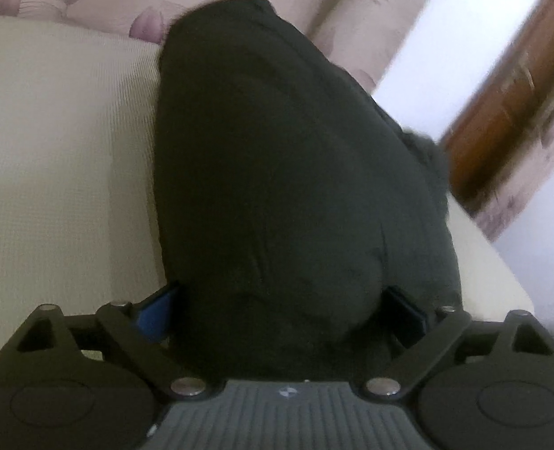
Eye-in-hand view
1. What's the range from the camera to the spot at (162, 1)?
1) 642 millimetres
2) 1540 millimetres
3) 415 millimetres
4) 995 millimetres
3
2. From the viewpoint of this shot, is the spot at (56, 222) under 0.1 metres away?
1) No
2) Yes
1
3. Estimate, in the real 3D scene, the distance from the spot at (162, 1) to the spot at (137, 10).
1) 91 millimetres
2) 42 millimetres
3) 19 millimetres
2
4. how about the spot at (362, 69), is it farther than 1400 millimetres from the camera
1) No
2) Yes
1
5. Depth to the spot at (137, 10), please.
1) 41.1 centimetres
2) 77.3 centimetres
1
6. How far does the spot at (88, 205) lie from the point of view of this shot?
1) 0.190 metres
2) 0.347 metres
1
